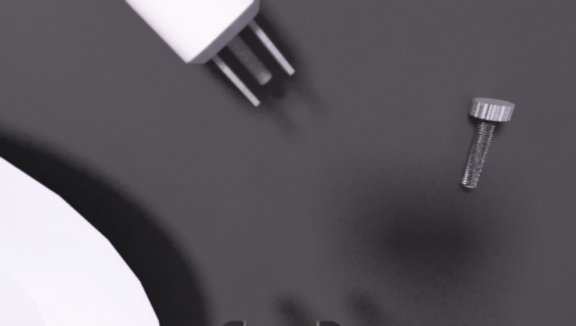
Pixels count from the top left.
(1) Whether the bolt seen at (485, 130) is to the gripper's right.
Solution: yes
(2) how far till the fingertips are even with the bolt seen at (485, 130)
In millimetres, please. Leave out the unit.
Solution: 52
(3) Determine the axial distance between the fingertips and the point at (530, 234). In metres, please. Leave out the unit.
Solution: 0.063
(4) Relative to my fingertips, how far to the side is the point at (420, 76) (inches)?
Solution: 2.1 right
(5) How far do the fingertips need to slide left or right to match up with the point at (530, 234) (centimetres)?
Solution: 12.9 right
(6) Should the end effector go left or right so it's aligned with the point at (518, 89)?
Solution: right
